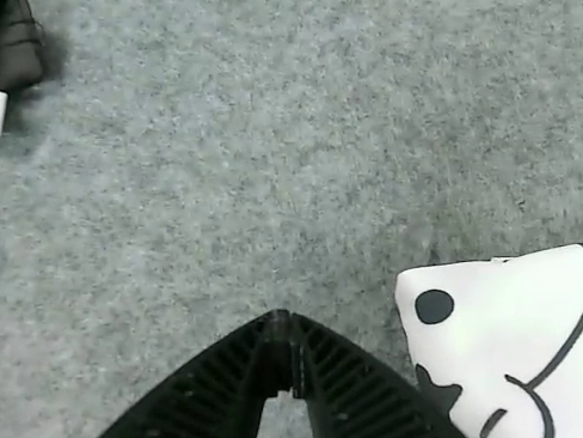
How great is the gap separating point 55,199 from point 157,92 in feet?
0.16

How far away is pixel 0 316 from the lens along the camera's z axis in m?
0.16

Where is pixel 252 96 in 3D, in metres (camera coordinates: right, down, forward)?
(-0.014, -0.043, 0.193)

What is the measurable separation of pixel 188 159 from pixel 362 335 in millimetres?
81

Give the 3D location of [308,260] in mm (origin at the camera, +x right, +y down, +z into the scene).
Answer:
(6, 13, 175)

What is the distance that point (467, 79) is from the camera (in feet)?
0.67

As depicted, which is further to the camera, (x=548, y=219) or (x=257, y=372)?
(x=548, y=219)

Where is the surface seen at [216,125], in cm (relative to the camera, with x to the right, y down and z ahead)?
(-2.5, -3.2, 18.8)

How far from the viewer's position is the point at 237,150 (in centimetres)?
18.6

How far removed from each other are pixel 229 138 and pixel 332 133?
0.04 meters

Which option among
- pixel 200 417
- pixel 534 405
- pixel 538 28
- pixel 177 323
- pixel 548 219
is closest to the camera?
pixel 200 417

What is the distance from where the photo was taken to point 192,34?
198mm

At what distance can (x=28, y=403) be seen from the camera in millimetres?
154

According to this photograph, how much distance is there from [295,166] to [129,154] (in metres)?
0.06

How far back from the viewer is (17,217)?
0.562ft

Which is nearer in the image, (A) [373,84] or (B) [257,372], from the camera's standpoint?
(B) [257,372]

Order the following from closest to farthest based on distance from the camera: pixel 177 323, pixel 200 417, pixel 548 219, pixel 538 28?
pixel 200 417 < pixel 177 323 < pixel 548 219 < pixel 538 28

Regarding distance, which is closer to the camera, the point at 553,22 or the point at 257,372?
the point at 257,372

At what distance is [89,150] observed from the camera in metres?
0.18

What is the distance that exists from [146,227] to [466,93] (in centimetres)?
12.4

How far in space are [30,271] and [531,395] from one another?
5.77 inches

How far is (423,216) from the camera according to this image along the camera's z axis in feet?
0.60

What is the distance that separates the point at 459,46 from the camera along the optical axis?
20.8cm
